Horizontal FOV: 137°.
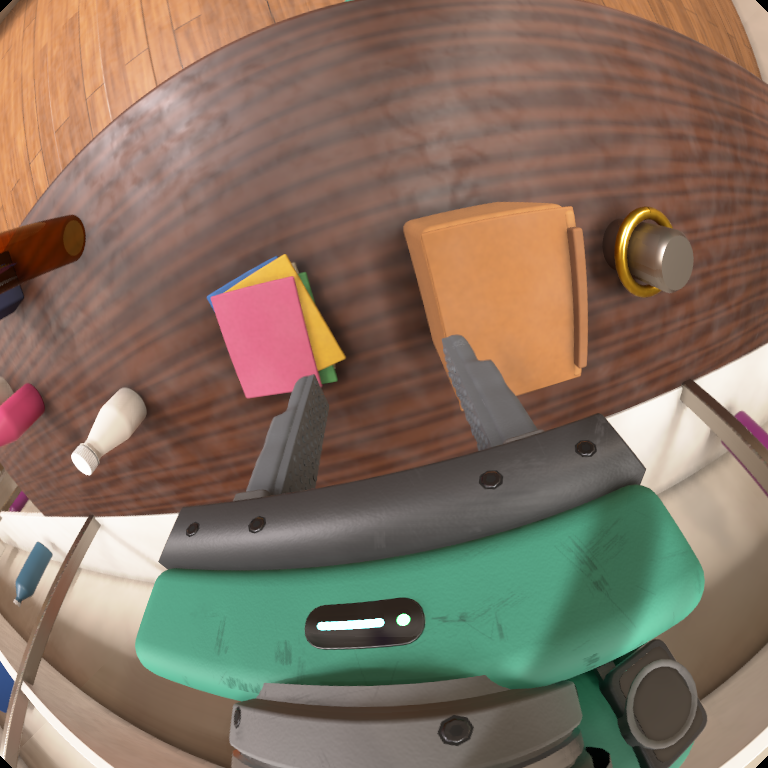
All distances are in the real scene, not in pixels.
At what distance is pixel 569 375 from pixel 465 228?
0.440 feet

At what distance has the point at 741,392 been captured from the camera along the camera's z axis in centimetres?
39.6

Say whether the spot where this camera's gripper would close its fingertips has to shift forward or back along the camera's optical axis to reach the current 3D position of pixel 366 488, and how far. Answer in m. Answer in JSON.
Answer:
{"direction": "back", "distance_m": 0.088}

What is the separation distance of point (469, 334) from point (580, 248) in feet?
0.300

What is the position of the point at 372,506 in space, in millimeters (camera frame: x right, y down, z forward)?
(-2, 24, 60)

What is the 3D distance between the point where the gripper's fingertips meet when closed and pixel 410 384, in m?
0.208

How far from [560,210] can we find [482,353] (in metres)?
0.106

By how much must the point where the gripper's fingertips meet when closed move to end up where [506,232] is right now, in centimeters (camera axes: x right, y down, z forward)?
(7.2, -8.3, 1.1)

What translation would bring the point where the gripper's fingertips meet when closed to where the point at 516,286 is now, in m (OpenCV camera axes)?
(0.082, -0.055, 0.028)

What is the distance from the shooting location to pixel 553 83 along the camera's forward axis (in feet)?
0.614

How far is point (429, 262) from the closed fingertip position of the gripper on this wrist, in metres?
0.072

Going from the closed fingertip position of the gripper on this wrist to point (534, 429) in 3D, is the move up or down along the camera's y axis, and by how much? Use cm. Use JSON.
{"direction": "down", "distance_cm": 1.7}

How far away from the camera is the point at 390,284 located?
301 millimetres

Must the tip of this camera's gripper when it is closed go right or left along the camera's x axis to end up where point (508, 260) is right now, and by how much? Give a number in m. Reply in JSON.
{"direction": "right", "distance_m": 0.075}

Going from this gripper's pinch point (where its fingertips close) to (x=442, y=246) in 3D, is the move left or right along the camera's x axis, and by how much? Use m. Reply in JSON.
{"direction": "right", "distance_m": 0.034}

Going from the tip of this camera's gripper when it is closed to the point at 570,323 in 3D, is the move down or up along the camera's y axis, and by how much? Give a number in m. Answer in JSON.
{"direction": "up", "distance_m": 0.037}

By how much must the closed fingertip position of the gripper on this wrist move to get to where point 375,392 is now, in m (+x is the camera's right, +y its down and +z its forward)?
(-0.009, 0.014, 0.210)

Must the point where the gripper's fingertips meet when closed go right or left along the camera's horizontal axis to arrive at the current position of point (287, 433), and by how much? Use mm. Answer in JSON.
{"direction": "left", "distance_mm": 35}

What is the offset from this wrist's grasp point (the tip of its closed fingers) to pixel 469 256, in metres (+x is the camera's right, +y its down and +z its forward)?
(0.050, -0.068, 0.018)

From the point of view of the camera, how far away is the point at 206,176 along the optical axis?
0.232 m
